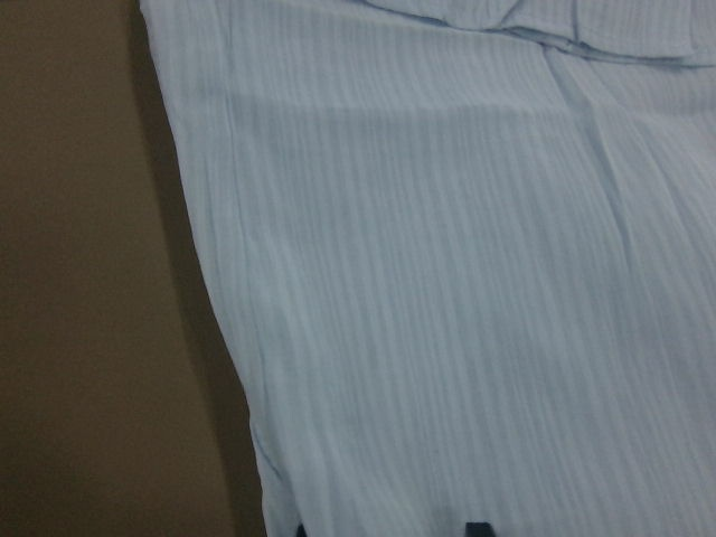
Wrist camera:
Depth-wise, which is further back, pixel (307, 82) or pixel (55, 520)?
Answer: pixel (307, 82)
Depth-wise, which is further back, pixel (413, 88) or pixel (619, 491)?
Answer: pixel (413, 88)
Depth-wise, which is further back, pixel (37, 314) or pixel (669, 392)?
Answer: pixel (669, 392)
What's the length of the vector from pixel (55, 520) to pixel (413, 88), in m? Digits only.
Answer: 0.191
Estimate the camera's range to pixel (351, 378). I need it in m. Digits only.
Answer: 0.171
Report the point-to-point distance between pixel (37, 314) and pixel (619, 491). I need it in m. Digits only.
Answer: 0.198
